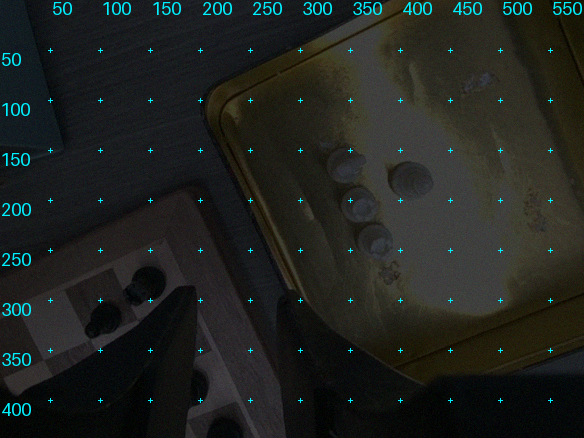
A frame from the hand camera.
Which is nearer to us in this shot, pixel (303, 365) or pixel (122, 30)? pixel (303, 365)
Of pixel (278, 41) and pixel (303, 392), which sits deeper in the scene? pixel (278, 41)
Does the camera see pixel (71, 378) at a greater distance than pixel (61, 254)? no
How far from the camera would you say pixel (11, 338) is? 10.2 inches
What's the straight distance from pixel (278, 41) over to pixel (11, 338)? 8.5 inches
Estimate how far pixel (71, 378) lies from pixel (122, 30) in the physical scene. 9.2 inches
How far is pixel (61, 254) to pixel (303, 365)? 8.1 inches
